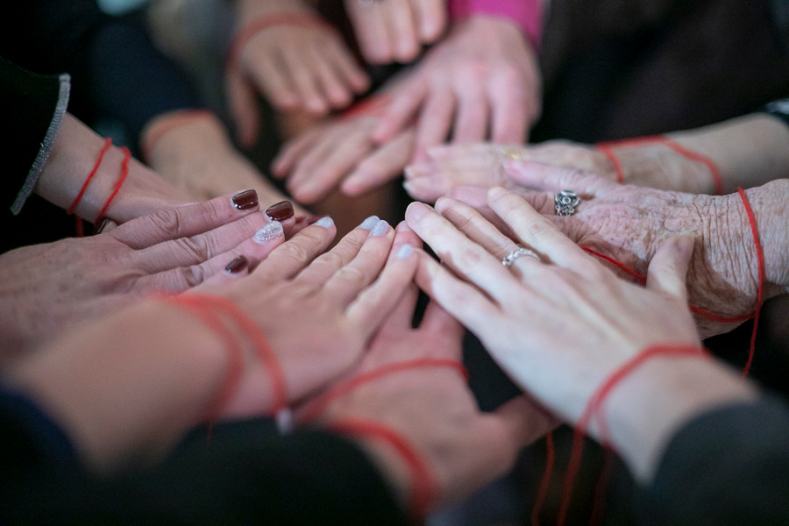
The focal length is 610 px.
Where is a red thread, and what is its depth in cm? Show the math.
Position in the image: (762, 278)
Edges: (744, 190), (746, 374)
Size in pixels = √((746 − 744)² + (374 − 190)²) = 184 px
Physical size ≈ 8.9 cm
Depth = focal length × physical size ÷ size in pixels = 610 × 8.9 ÷ 184 = 29.5 cm
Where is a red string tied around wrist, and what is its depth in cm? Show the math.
Position in the image: (664, 142)
Edges: (596, 145), (720, 170)
Size in pixels = √((720 − 596)² + (170 − 145)²) = 126 px
Physical size ≈ 8.0 cm
Depth = focal length × physical size ÷ size in pixels = 610 × 8.0 ÷ 126 = 38.7 cm
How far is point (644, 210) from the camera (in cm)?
31.3
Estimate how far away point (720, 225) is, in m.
0.301
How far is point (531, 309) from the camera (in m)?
0.252
